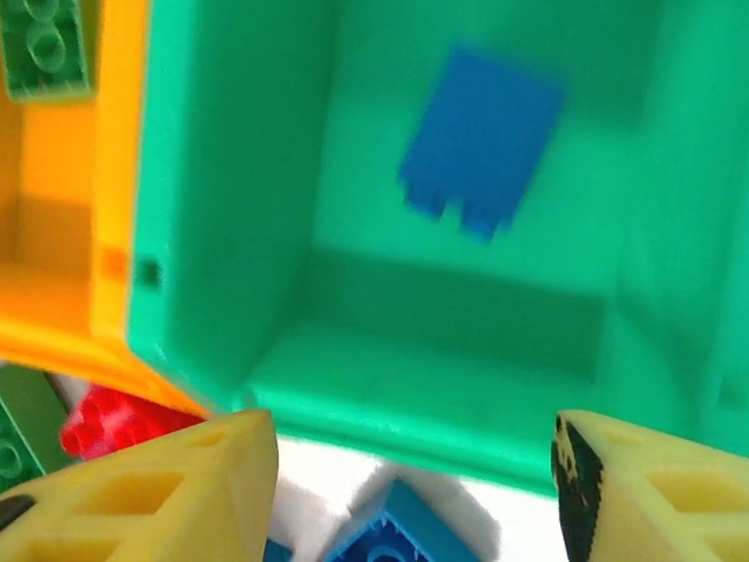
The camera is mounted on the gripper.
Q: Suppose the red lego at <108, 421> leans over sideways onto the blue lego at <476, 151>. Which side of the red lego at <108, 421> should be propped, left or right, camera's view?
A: right
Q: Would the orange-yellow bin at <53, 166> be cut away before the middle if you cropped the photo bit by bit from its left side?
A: yes
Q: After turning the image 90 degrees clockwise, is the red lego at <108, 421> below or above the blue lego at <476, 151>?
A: above
